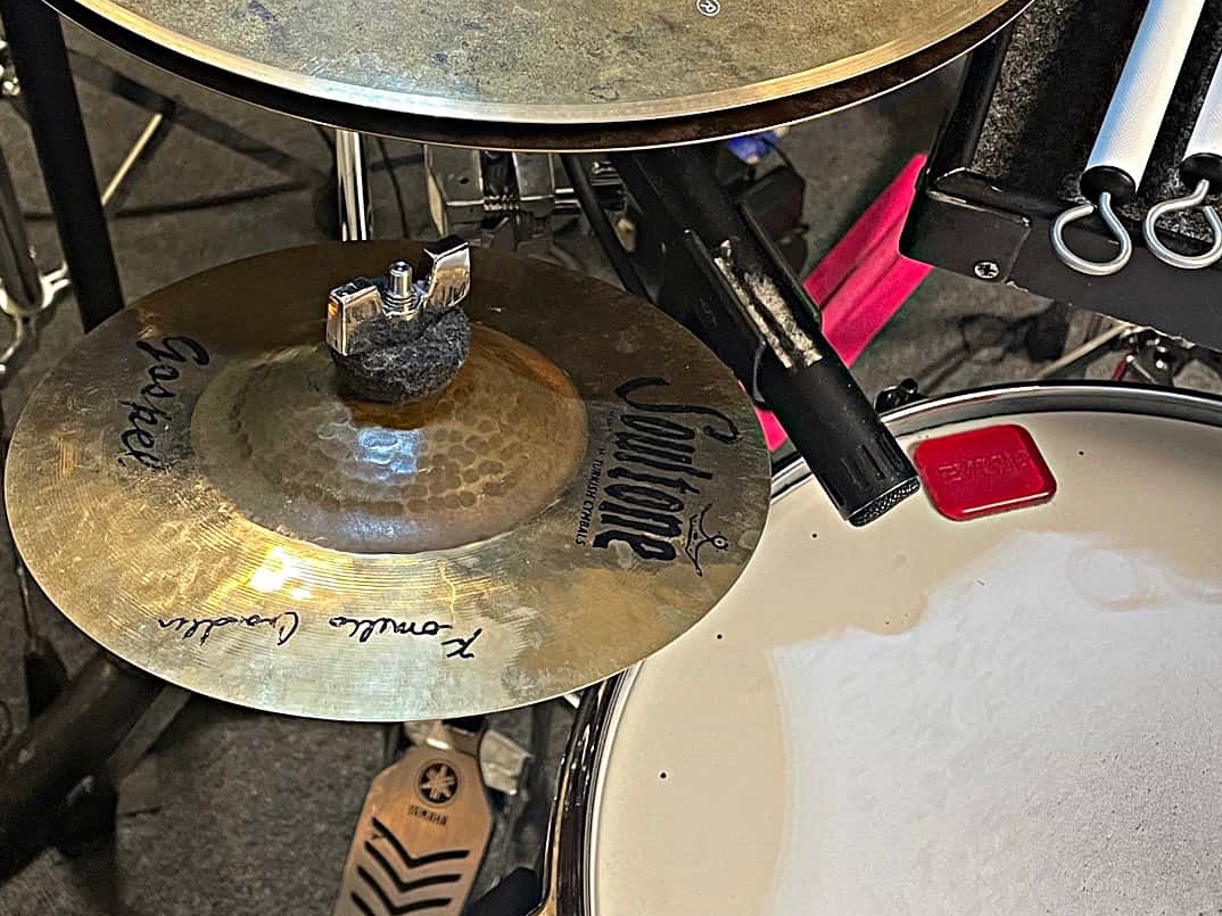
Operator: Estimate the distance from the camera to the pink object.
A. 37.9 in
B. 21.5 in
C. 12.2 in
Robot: A
